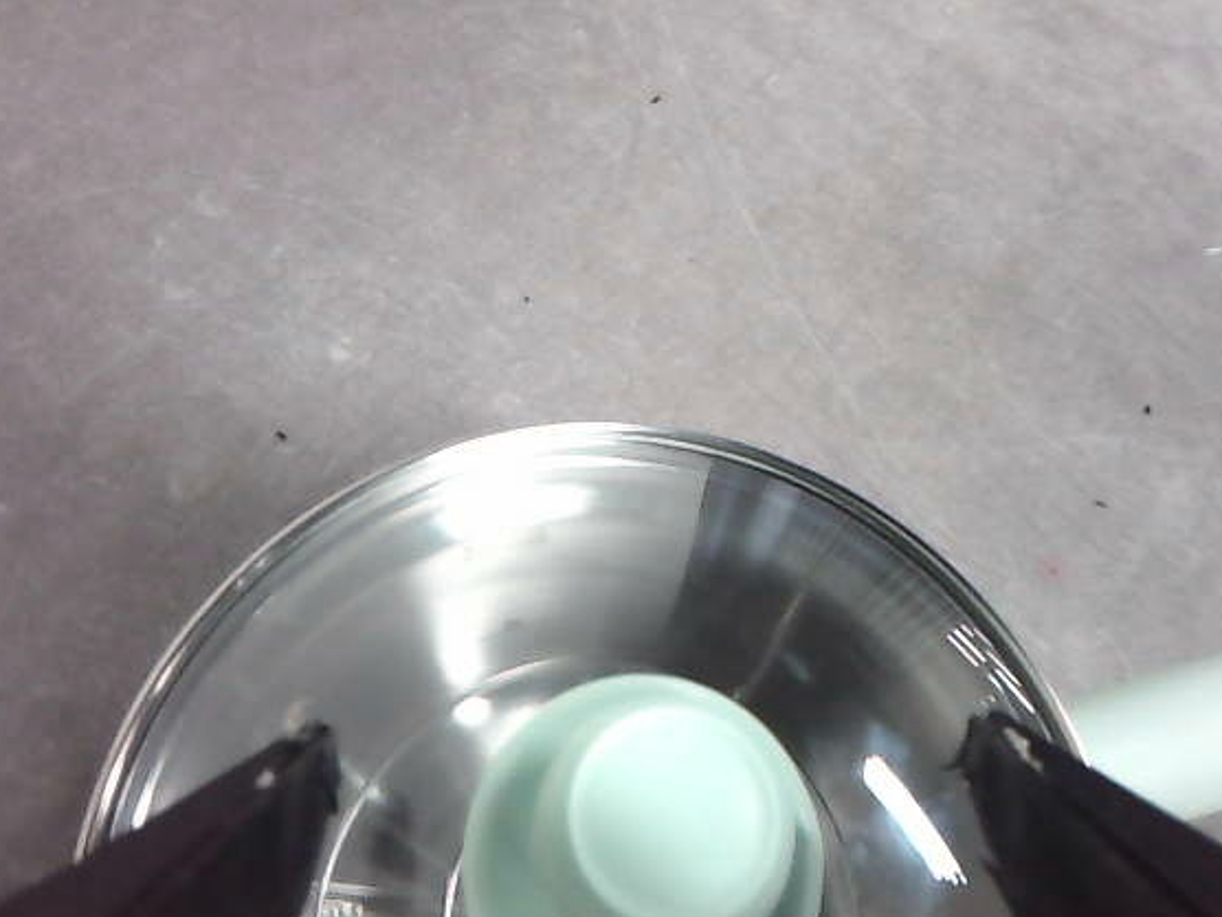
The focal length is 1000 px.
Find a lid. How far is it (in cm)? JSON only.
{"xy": [504, 572], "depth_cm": 18.7}
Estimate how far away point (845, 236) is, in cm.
41.6
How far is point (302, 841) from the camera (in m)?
0.112
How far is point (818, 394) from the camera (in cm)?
37.7
